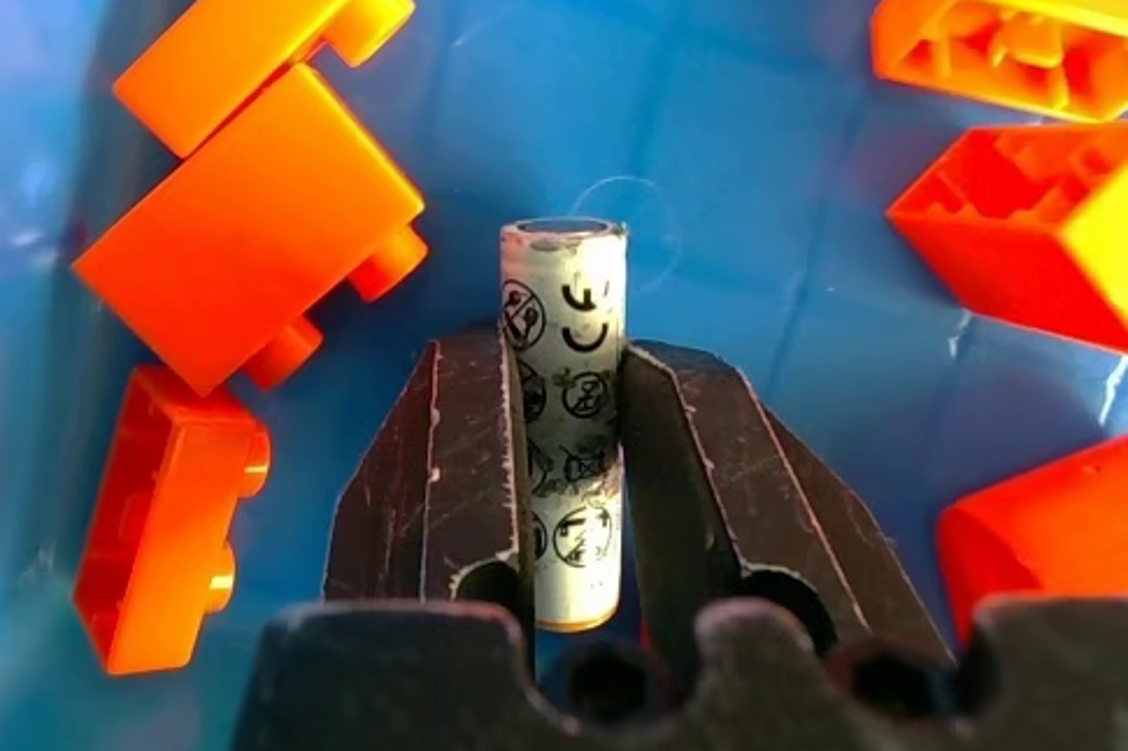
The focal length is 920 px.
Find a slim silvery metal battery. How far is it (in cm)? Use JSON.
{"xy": [564, 266], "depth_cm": 10.9}
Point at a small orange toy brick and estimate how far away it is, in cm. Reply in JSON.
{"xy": [191, 452], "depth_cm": 10.4}
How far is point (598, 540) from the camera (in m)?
0.119
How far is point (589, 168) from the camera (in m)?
0.119
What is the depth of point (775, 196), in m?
0.123
